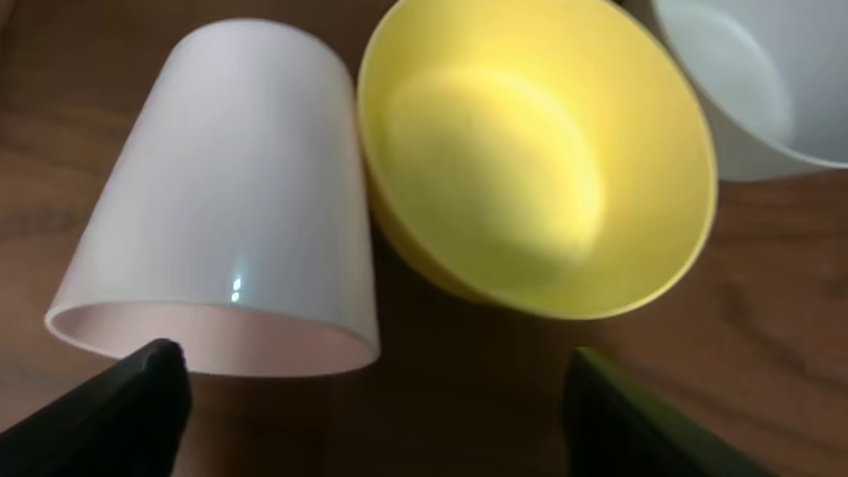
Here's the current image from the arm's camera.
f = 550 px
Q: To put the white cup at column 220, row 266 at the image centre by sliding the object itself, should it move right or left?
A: right
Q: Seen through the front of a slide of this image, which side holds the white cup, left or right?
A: left
